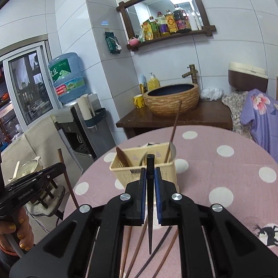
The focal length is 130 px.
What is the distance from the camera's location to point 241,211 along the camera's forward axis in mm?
214

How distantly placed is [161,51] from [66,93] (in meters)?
0.825

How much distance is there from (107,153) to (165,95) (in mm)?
659

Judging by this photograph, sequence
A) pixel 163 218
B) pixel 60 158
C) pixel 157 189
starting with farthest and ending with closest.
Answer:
pixel 60 158 > pixel 157 189 > pixel 163 218

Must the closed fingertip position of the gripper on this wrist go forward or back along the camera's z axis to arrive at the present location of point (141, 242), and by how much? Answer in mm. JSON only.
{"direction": "forward", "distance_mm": 115}

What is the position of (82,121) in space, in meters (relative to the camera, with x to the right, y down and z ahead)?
(-0.416, -0.124, 0.906)

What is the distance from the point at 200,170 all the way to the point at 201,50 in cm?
90.7

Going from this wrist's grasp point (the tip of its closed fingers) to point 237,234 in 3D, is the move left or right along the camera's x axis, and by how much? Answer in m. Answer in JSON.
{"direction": "right", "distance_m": 0.038}

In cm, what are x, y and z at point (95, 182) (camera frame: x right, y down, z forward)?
(-17.7, 17.2, 48.3)

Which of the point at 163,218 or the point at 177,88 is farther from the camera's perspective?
the point at 177,88

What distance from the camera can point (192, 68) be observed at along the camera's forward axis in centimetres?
80.3

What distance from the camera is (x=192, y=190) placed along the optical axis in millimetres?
330

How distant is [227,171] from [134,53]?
118.3 cm

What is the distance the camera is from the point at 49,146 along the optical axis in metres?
0.958

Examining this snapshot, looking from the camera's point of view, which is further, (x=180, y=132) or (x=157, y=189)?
(x=180, y=132)

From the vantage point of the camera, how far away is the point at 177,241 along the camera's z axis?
221mm

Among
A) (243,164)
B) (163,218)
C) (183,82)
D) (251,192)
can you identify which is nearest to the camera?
(163,218)

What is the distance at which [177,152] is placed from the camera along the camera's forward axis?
0.494 meters

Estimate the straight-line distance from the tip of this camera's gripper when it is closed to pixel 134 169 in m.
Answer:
0.140

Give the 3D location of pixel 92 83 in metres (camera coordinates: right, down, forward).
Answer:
(-0.386, -0.444, 0.955)

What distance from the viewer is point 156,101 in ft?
2.459

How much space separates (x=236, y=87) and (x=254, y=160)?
571 mm

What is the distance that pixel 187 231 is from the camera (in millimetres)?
48

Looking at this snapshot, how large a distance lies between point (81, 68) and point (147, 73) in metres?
0.596

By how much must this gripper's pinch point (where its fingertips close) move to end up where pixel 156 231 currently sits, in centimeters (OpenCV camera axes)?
(2.5, 19.0, 13.1)

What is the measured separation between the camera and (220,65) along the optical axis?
2.440 feet
